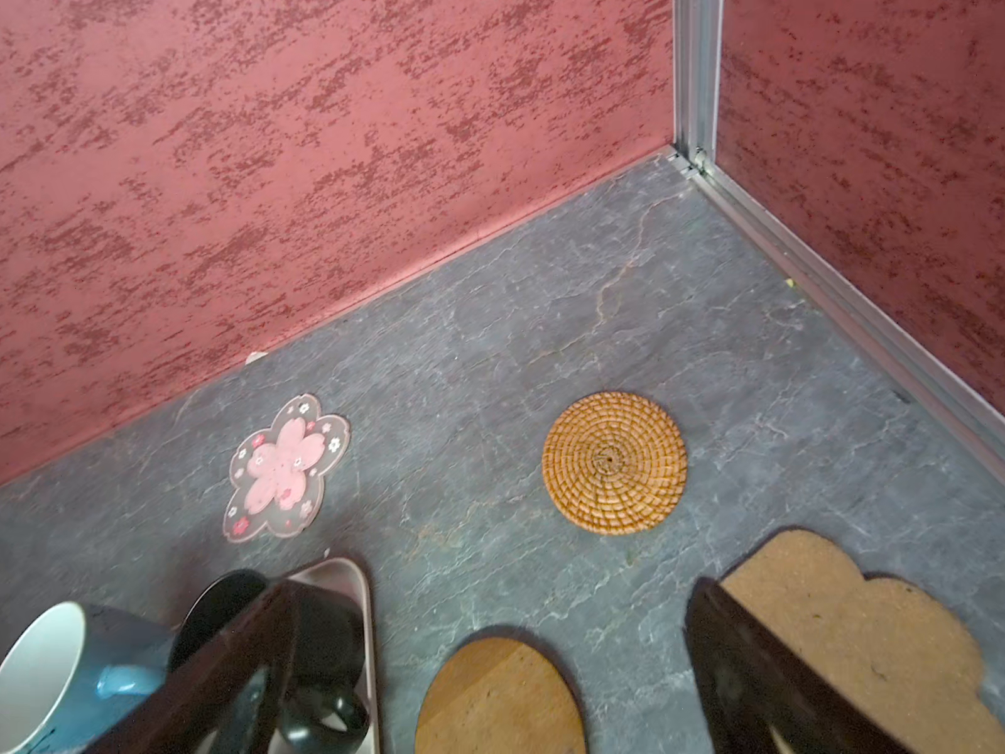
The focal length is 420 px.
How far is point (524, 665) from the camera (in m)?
0.270
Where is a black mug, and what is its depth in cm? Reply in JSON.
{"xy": [331, 650], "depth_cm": 29.1}
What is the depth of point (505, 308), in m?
0.450
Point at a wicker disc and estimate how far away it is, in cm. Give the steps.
Pixel: (615, 469)
Edges: (542, 463), (686, 463)
Apparent size = 686 - 542 = 144 px
Actual size ≈ 10.6 cm
Distance from the camera = focal length × actual size / apparent size = 420 × 10.6 / 144 = 30.9 cm
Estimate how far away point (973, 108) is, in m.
0.241
